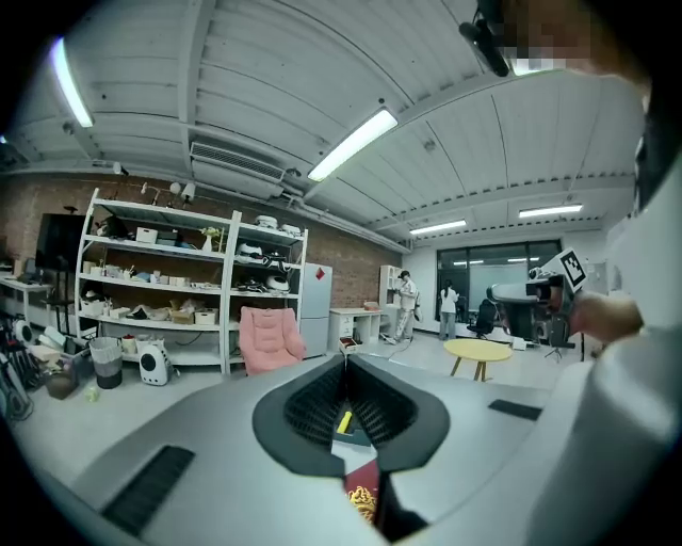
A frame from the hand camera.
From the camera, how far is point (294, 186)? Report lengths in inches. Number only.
100.1
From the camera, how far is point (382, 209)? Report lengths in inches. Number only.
130.1
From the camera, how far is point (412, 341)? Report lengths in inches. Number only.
145.8
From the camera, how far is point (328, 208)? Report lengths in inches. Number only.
135.4
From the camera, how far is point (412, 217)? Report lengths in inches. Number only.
123.4
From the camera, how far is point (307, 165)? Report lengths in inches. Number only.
81.5
